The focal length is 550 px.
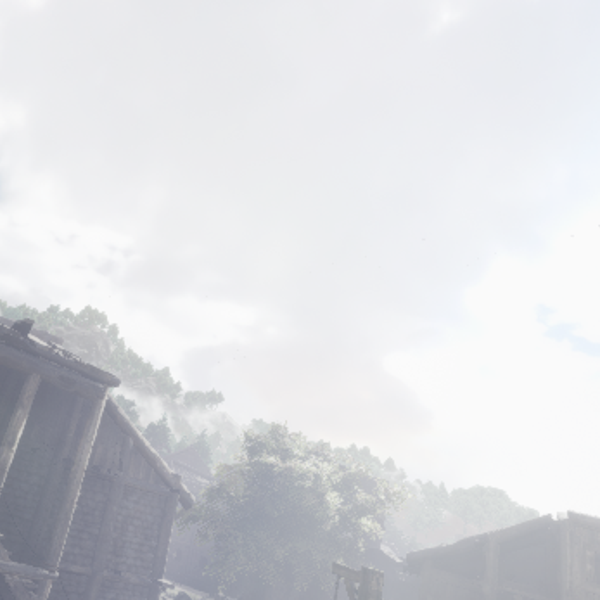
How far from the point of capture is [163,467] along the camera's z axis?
66.9 feet

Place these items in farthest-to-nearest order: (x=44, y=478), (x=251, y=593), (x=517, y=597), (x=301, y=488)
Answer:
(x=251, y=593) → (x=301, y=488) → (x=517, y=597) → (x=44, y=478)

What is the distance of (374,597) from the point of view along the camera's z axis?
10216 millimetres

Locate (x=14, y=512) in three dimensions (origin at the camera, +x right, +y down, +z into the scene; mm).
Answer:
(-8891, 6559, 16440)

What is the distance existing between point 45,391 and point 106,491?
13.5 ft

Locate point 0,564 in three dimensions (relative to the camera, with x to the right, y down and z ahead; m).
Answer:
(-7.91, 6.92, 14.02)

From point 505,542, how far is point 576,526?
16.9 feet

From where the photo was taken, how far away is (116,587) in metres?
18.6

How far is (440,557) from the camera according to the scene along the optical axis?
26.3 metres

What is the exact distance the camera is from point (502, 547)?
2752cm

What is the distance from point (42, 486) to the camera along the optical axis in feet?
56.3

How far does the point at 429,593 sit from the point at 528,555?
6424mm

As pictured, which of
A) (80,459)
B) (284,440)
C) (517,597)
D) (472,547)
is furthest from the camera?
(284,440)

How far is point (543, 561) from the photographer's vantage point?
29.5 metres

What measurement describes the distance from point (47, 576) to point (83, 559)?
3104mm

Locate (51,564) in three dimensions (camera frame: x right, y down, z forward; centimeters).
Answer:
(-698, 727, 1501)

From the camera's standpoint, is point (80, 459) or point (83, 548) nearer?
point (80, 459)

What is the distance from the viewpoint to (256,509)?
31253 millimetres

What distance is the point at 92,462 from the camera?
60.8 feet

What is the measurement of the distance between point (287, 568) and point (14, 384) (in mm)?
21153

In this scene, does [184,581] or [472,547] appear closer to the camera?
[472,547]

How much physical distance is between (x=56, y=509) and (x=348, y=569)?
1095cm

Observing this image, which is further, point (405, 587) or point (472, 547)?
point (405, 587)
